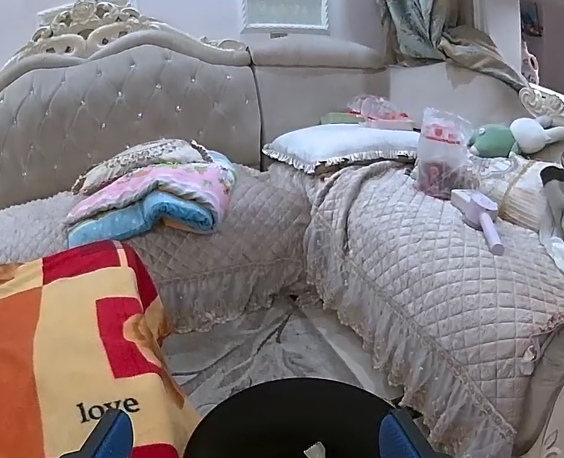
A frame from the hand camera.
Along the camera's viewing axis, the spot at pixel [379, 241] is 956 millimetres out.
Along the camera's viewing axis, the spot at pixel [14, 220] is 1148 millimetres out.
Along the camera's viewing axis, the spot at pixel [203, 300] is 1176 millimetres out.
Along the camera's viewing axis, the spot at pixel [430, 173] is 1131 millimetres out.
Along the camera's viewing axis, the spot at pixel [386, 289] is 898 millimetres out.
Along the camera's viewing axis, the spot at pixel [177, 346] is 1096 millimetres out.
